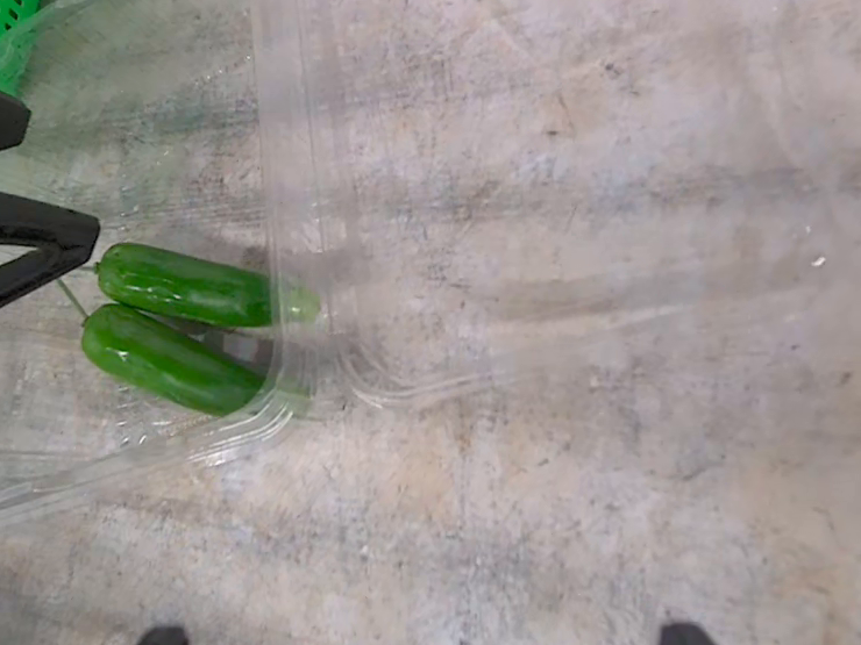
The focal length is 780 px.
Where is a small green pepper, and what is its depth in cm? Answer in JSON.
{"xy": [132, 343], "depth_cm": 26.2}
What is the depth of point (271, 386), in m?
0.268
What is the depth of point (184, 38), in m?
0.346
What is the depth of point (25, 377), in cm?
32.2
